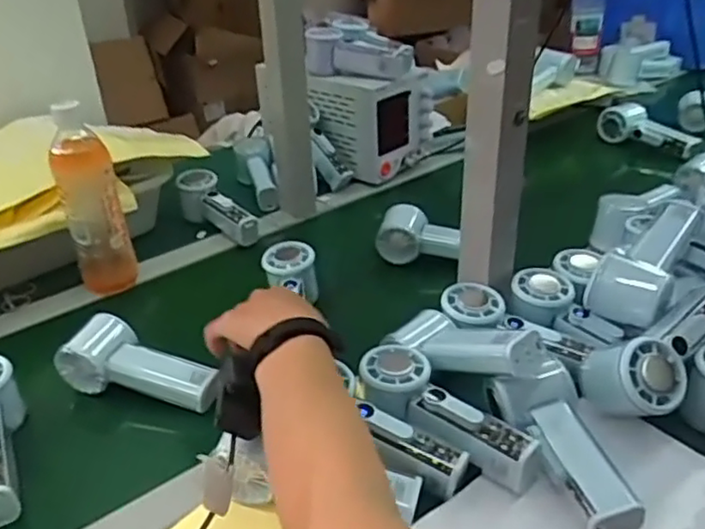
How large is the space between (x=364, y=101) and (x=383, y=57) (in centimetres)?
6.5

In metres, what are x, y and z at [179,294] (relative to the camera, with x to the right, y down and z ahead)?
(-0.242, 0.043, 0.897)

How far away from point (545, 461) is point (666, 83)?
1.26m

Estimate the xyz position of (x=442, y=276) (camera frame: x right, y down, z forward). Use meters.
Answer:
(0.109, 0.015, 0.794)

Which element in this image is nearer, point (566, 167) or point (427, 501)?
point (427, 501)

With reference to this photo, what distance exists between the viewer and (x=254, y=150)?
38.80 inches

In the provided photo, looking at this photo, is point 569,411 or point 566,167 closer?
point 569,411

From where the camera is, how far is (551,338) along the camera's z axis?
59.5 centimetres

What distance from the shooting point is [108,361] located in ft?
1.94

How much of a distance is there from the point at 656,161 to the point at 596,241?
1.210 ft

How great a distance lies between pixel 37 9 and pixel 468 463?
0.82m

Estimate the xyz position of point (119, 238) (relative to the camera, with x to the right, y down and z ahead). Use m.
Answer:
(-0.263, -0.030, 0.722)

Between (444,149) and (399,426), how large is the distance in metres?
0.66

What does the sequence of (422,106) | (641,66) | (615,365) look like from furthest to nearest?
1. (641,66)
2. (422,106)
3. (615,365)

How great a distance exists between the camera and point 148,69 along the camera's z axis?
2388 mm

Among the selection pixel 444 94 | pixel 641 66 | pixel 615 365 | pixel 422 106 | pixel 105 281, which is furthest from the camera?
pixel 641 66

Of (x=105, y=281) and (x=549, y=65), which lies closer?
(x=105, y=281)

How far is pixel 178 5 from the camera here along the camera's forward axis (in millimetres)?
2492

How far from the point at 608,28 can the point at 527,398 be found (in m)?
1.32

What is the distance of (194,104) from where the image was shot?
8.386 feet

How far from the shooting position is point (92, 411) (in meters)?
0.61

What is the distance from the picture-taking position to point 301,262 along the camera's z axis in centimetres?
69.6

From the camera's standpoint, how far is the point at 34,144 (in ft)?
2.83
